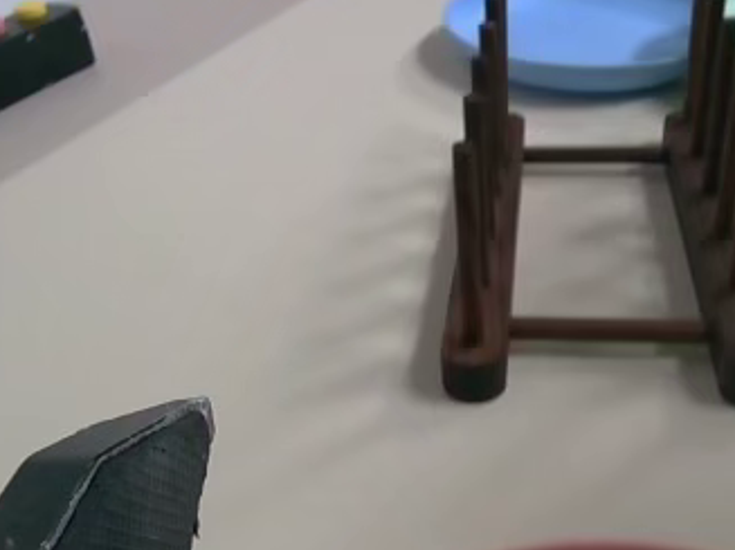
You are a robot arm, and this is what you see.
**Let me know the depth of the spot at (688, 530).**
I'd estimate 25.4 centimeters.

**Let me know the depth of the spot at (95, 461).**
I'd estimate 7.7 centimeters.

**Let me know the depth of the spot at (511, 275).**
I'd estimate 36.3 centimeters.

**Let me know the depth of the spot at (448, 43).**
I'd estimate 62.1 centimeters.

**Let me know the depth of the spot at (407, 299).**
I'd estimate 37.1 centimeters.

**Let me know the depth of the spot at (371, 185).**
I'd estimate 46.0 centimeters.

